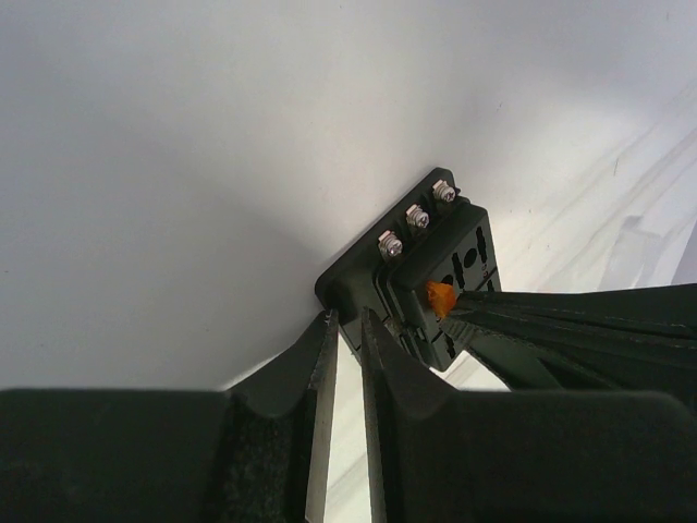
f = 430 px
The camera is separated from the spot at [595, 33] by 8.6 in.
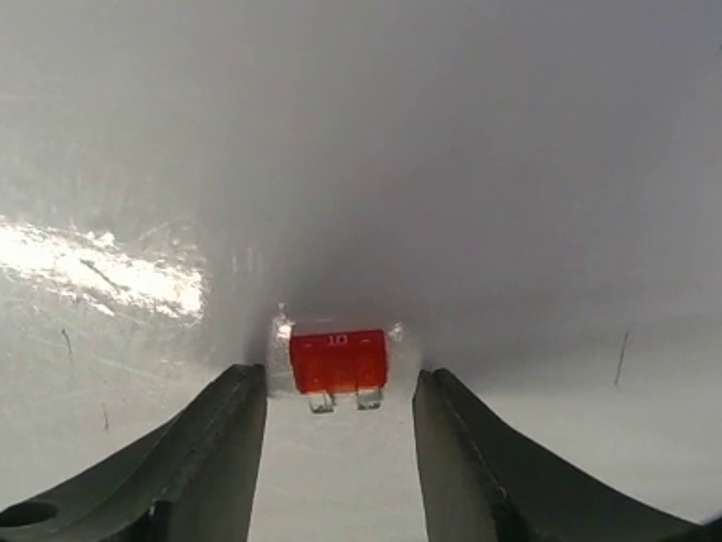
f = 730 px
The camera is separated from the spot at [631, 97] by 5.0 in.
